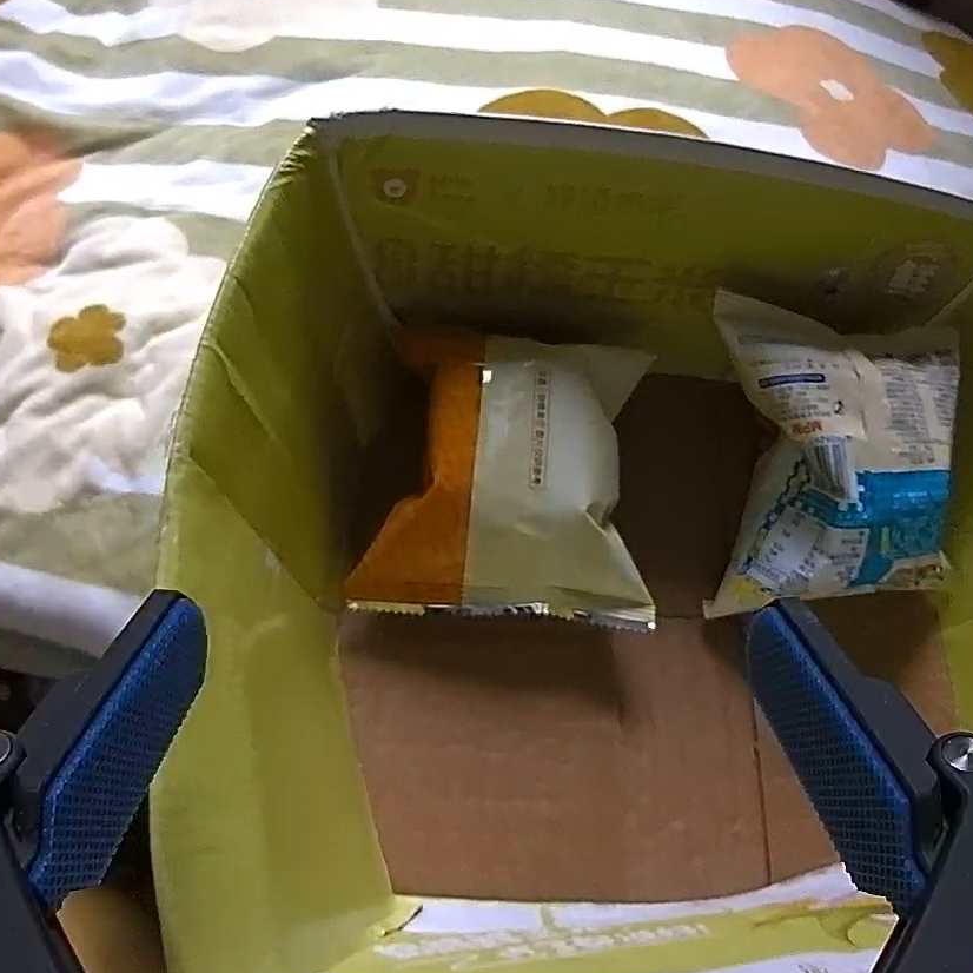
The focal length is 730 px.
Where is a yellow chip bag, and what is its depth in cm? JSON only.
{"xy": [509, 525], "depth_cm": 23.7}
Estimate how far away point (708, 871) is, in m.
0.225
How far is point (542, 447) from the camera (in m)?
0.245
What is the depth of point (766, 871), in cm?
22.5
